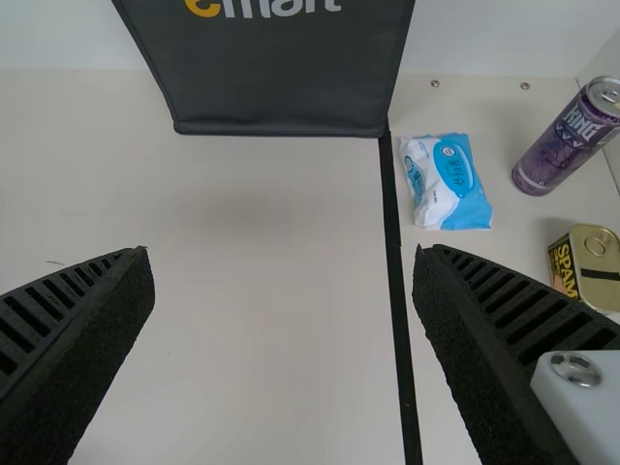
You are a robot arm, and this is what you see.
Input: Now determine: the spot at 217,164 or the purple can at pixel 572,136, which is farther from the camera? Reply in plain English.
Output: The spot at 217,164.
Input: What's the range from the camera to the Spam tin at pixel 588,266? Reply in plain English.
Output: Somewhere near 41.4 cm.
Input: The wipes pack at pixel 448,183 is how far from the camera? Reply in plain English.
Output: Somewhere near 44.2 cm.
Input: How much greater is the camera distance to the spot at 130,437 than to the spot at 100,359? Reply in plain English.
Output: I'd say 29.5 cm.
